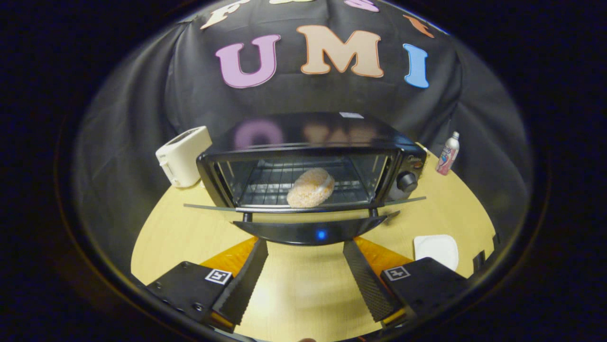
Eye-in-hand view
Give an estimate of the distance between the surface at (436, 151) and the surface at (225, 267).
42.6 in
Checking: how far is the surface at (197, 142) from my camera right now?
16.3 in
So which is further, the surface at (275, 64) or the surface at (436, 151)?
the surface at (436, 151)
